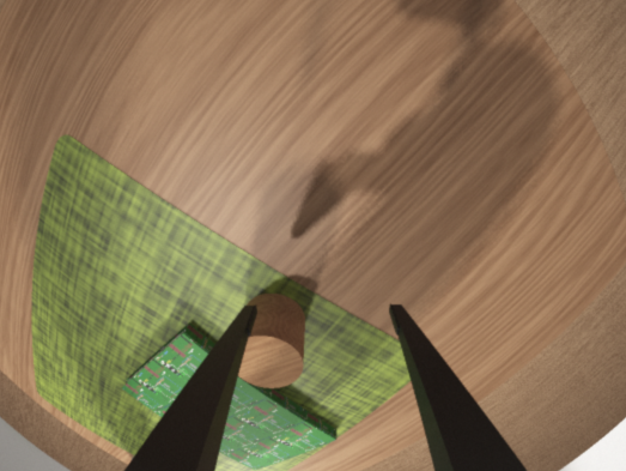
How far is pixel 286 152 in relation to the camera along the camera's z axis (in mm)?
200

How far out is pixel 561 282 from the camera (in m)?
0.234

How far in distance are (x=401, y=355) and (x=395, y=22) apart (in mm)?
265

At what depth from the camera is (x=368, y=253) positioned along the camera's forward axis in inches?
8.87

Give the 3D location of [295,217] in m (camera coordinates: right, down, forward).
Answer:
(-0.012, -0.012, 0.216)

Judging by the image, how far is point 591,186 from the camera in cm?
19.8

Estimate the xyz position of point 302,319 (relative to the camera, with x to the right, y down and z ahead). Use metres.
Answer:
(-0.008, 0.063, 0.233)

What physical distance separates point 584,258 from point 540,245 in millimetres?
70

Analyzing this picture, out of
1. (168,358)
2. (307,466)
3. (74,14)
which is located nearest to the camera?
(74,14)

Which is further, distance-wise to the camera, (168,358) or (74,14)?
(168,358)

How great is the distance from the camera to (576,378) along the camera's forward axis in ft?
4.944

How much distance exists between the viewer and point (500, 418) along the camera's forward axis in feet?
5.295

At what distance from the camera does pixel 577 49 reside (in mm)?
808

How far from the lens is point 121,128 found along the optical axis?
0.192 metres

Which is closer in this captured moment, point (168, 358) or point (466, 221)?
point (466, 221)

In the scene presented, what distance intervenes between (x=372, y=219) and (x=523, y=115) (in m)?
0.140

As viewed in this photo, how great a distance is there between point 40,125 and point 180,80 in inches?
5.64
